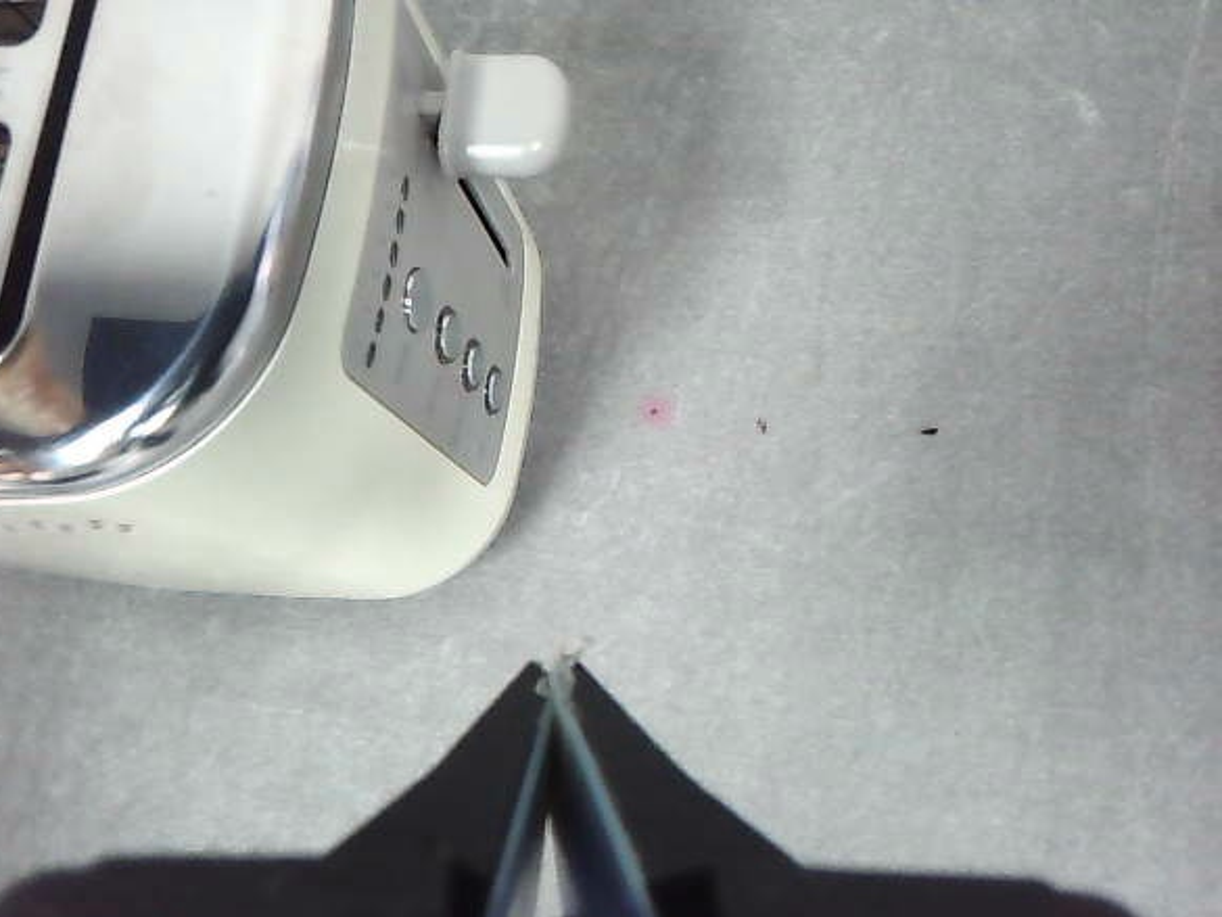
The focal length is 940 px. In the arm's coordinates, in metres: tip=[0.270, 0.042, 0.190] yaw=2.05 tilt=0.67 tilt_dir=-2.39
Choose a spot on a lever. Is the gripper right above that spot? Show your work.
Lever: at (496, 115)
Going straight down, the gripper lands at: (680, 728)
Offset right in the image ≈ -0.026 m
Offset up in the image ≈ 0.128 m
Image right, in the arm's axes = (cos(yaw), sin(yaw)) = (cos(2.05), sin(2.05)) = (-0.461, 0.887)
Image up, in the arm's axes = (-sin(yaw), cos(yaw)) = (-0.887, -0.461)
Move = offset right · image right + offset up · image up = -0.026 · (-0.461, 0.887) + 0.128 · (-0.887, -0.461) = (-0.102, -0.082) m
New position = tip + move = (0.270, 0.042) + (-0.102, -0.082) = (0.168, -0.040) m
Length of the move = √((-0.102)² + (-0.082)²) = 0.131 m
Lined up (within 0.02 m)? 0.131 ≥ 0.02, so no
